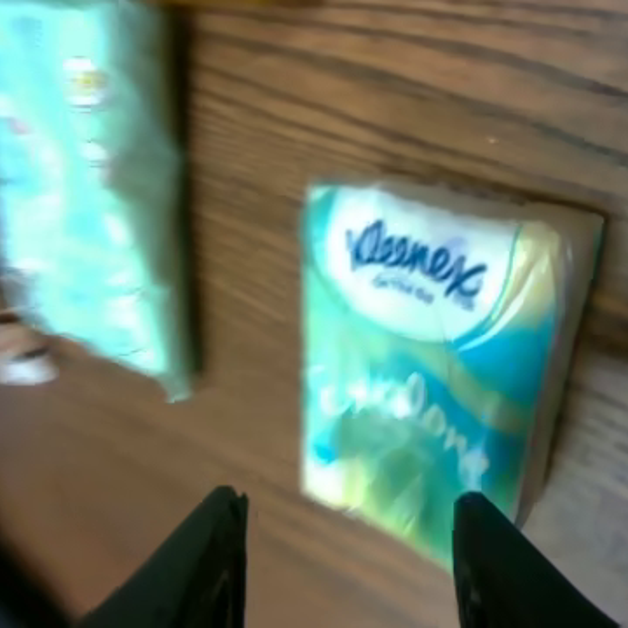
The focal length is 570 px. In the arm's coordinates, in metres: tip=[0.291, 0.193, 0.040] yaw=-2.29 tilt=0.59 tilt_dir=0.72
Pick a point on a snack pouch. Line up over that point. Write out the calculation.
Snack pouch: pixel (61, 58)
Where the gripper would land: (414, 467)
Offset right in the picture ≈ -0.099 m
Offset up in the picture ≈ 0.075 m
Picture right, in the arm's axes = (cos(yaw), sin(yaw)) = (cos(-2.29), sin(-2.29)) = (-0.659, -0.752)
Picture up, in the arm's axes = (-sin(yaw), cos(yaw)) = (0.752, -0.659)
Move = offset right × picture right + offset up × picture up = -0.099 × (-0.659, -0.752) + 0.075 × (0.752, -0.659) = (0.122, 0.025) m
Target = tip + move = (0.291, 0.193) + (0.122, 0.025) = (0.413, 0.218) m
Distance to move = √(0.122² + 0.025²) = 0.125 m
Lined up before the move (within 0.02 m)? 0.125 ≥ 0.02, so no
